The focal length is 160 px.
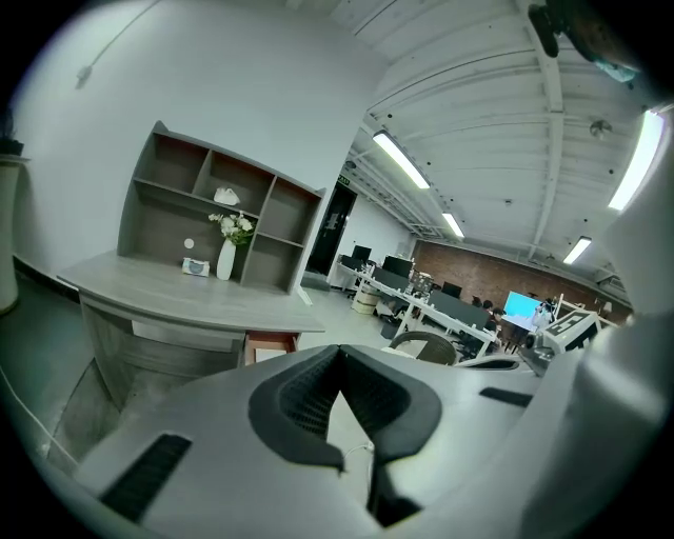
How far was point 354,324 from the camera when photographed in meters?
2.564

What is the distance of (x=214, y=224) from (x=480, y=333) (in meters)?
2.546

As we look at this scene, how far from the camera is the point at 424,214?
151.72 inches

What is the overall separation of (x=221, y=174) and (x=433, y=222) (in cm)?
490.2

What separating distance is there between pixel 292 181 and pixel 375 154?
2424 millimetres

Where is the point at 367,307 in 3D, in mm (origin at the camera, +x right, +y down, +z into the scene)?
(591, 768, 3250)

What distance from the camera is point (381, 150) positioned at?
2.147 meters

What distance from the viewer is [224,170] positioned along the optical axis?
583 millimetres

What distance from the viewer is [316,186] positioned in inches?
33.57

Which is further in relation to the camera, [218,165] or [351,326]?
[351,326]

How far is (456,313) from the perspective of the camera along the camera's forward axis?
1.716 meters

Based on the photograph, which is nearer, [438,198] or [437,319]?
[437,319]

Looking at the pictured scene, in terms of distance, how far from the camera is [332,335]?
78.19 inches

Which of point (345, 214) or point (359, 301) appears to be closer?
point (359, 301)

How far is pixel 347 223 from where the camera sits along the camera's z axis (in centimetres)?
399.5

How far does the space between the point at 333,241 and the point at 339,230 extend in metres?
0.352

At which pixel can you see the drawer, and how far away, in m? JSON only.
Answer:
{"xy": [271, 343], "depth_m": 0.578}

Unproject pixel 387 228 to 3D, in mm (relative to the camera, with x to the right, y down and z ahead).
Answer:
(1472, -1298, 4649)
